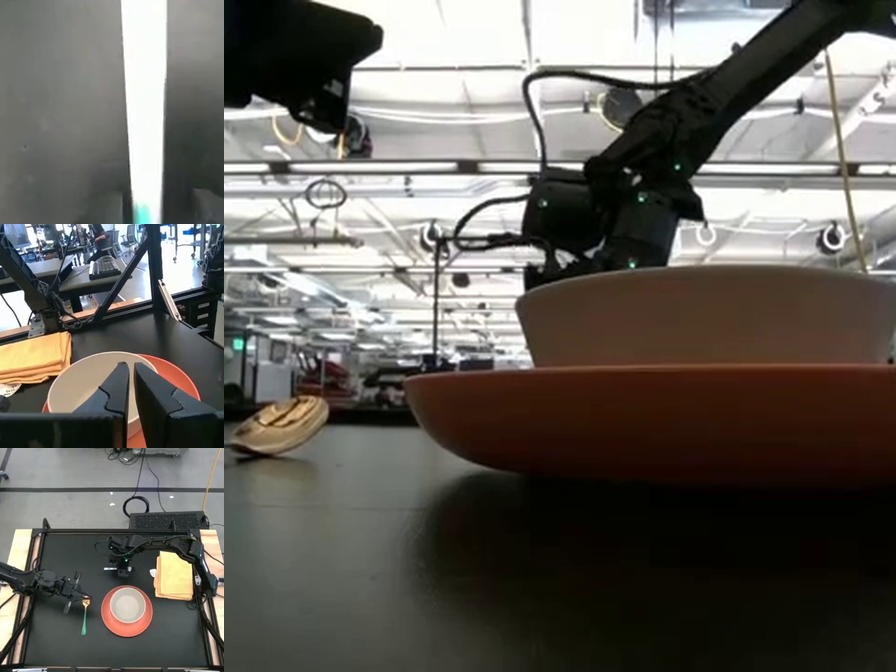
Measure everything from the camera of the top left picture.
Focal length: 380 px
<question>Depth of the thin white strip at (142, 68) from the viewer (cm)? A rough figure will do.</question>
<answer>Approx. 12 centimetres.</answer>
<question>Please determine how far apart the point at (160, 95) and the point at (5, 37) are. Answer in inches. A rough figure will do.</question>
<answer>Approx. 2 inches.</answer>
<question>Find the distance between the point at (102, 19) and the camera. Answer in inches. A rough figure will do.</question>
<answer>Approx. 5 inches.</answer>
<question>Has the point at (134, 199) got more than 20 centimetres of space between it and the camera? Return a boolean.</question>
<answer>False</answer>
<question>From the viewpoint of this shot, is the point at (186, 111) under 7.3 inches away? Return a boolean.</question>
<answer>True</answer>
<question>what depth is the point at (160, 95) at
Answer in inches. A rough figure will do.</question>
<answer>Approx. 5 inches.</answer>
